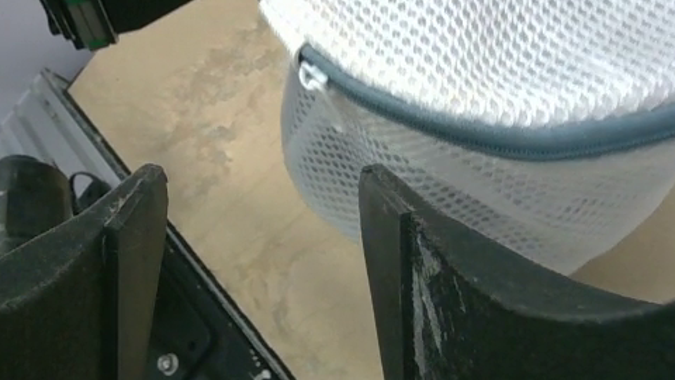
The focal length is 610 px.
Operator: Should the jaws be shifted right to match up with the laundry bag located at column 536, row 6? Return a boolean.
Robot: true
Operator: Please estimate how far the laundry bag lies ahead of the gripper tips along its pointing axis. A rough figure will do.
Robot: approximately 5 cm
